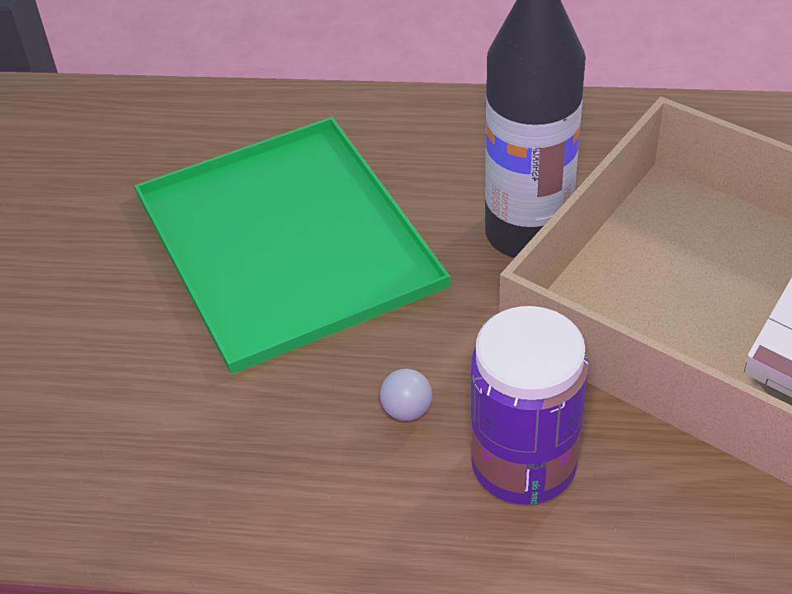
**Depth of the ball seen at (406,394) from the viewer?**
~91.8 cm

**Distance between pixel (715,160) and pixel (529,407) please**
~39.1 cm

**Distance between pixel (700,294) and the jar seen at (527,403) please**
~28.2 cm

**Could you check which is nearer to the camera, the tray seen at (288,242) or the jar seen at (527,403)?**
The jar

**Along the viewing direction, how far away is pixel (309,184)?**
~113.0 cm

